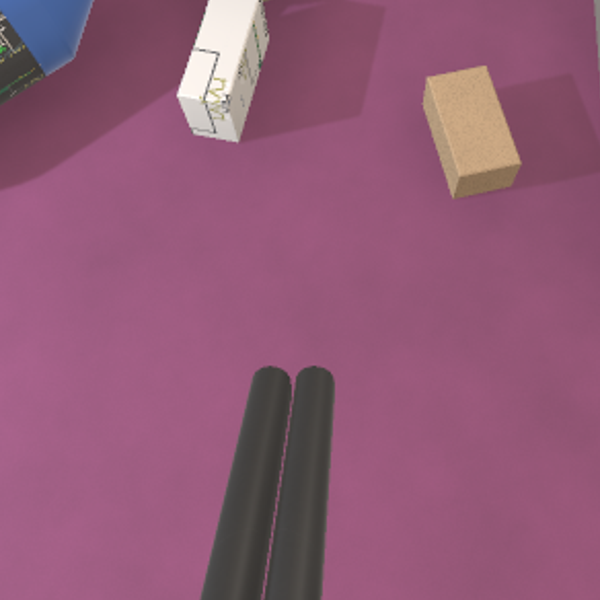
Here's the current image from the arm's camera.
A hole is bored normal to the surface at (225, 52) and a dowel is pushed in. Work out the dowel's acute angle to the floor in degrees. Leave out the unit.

90

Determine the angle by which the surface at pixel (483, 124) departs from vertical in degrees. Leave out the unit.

90

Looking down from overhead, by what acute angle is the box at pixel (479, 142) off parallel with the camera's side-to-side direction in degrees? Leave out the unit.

78

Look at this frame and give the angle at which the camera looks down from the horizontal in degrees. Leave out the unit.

72

